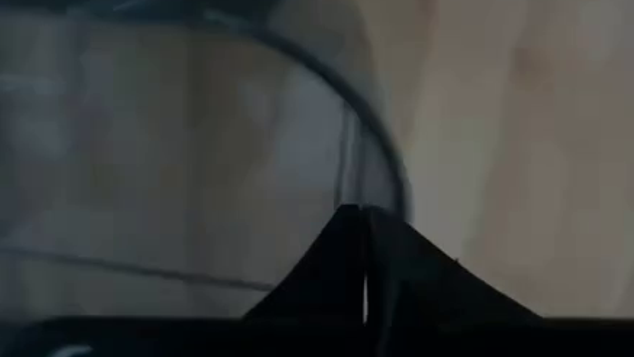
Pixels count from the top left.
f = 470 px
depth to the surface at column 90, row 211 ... 34.4 centimetres
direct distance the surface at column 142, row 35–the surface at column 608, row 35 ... 26.4 centimetres
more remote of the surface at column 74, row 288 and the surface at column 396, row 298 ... The surface at column 74, row 288
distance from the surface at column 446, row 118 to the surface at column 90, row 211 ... 25.7 centimetres
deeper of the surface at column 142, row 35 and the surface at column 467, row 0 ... The surface at column 142, row 35
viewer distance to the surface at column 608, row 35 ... 23.5 centimetres
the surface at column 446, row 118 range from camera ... 26.8 centimetres
